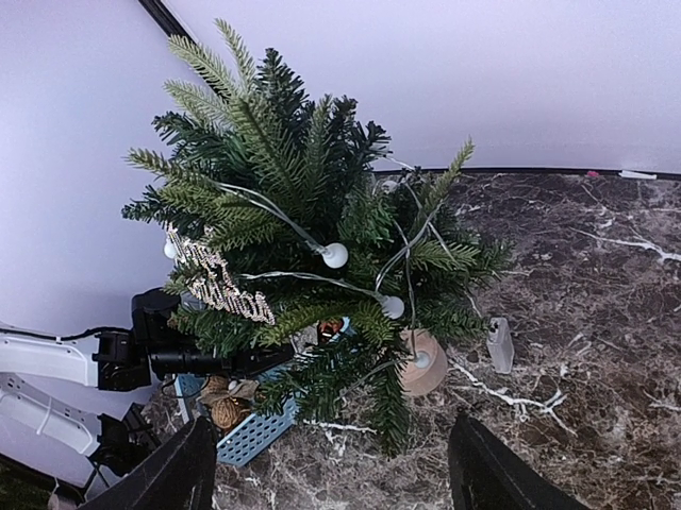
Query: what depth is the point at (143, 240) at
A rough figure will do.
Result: ~724 mm
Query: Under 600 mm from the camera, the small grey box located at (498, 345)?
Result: Yes
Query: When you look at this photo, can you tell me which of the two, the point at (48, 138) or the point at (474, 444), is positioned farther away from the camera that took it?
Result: The point at (48, 138)
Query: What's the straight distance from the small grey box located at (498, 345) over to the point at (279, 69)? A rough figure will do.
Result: ~320 mm
